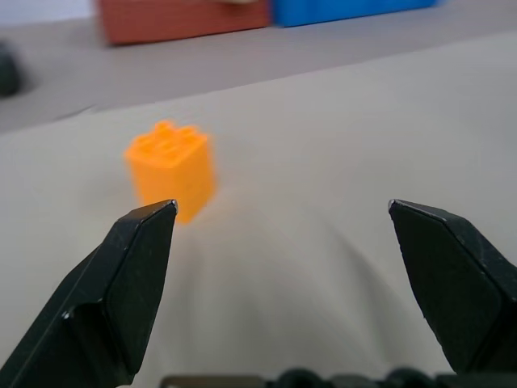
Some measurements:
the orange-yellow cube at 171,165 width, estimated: 5.2 cm.
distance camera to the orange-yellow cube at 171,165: 15.4 cm.
